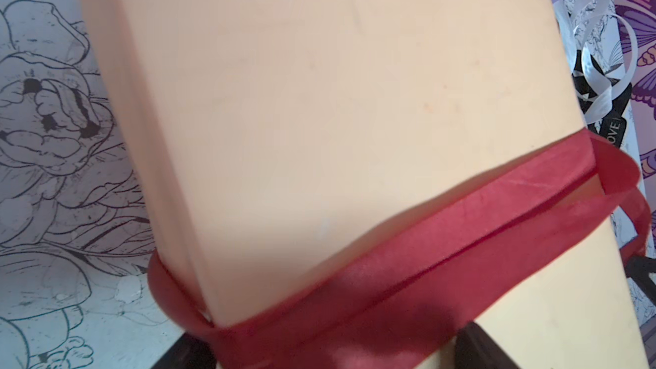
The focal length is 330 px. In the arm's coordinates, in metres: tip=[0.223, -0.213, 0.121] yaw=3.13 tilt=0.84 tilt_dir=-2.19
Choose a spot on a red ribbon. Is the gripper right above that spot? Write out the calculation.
Red ribbon: pixel (328, 348)
Going straight down, the gripper lands at: (337, 340)
Gap right in the picture ≈ -0.015 m
Gap up in the picture ≈ 0.006 m (as if seen from straight overhead; perspective puts the point's pixel below the landing spot)
Picture right, in the arm's axes = (cos(yaw), sin(yaw)) = (cos(3.13), sin(3.13)) = (-1.000, 0.012)
Picture up, in the arm's axes = (-sin(yaw), cos(yaw)) = (-0.012, -1.000)
Move = gap right × picture right + gap up × picture up = -0.015 × (-1.000, 0.012) + 0.006 × (-0.012, -1.000) = (0.015, -0.006) m
Target = tip + move = (0.223, -0.213) + (0.015, -0.006) = (0.238, -0.219) m
Distance to move = √(0.015² + (-0.006)²) = 0.016 m
Lined up (within 0.02 m)? 0.016 < 0.02, so yes
